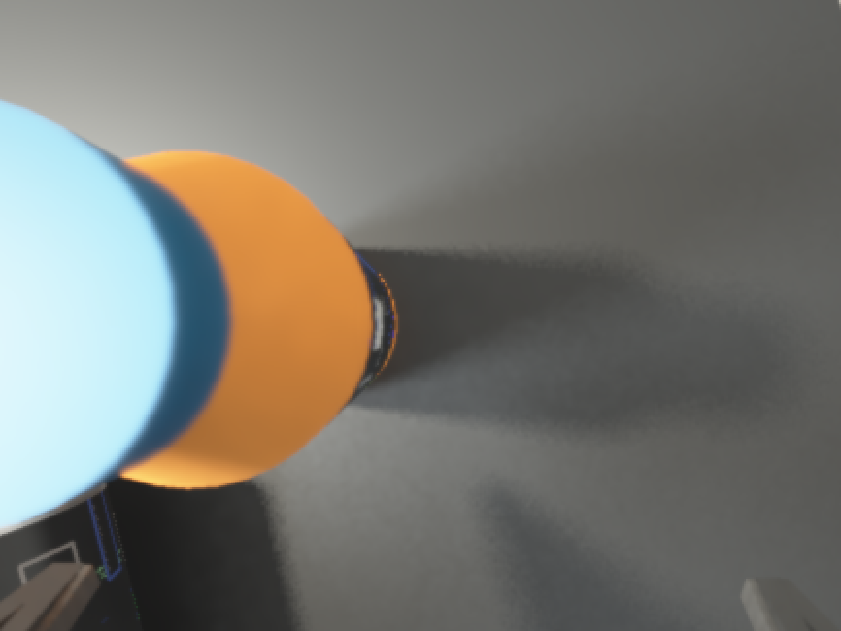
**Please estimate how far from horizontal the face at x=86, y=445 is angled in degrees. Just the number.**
0

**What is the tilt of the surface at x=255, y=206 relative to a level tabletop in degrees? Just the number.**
70

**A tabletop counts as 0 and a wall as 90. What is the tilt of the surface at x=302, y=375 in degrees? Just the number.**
70

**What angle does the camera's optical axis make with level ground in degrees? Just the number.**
89

